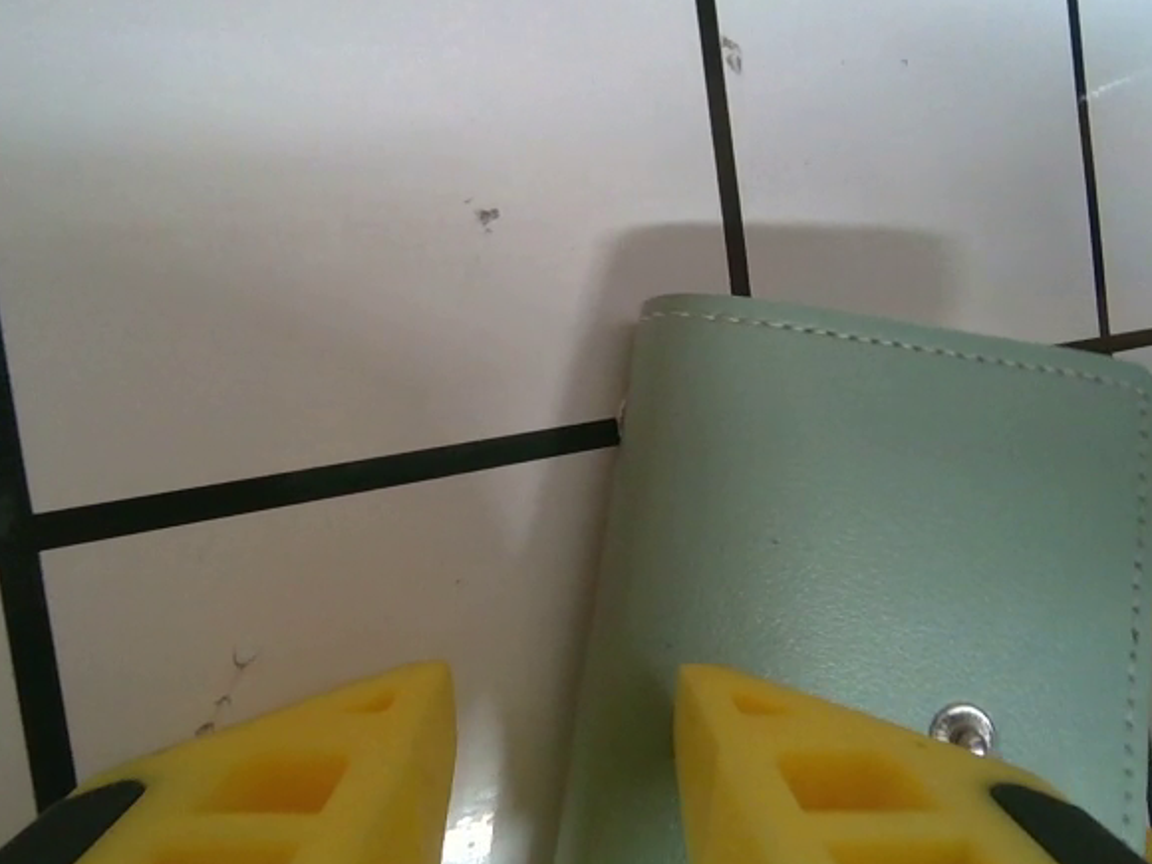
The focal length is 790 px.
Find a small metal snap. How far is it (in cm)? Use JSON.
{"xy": [962, 725], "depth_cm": 9.9}
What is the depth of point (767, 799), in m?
0.061
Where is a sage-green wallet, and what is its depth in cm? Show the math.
Position in the image: (882, 517)
Opposite edges: (599, 589), (1151, 608)
Size in the image = √((1151 − 599)² + (608 − 589)²) = 552 px
Physical size ≈ 7.3 cm
Depth = focal length × physical size ÷ size in the image = 790 × 7.3 ÷ 552 = 10.4 cm
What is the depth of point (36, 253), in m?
0.082
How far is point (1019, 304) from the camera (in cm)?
15.6
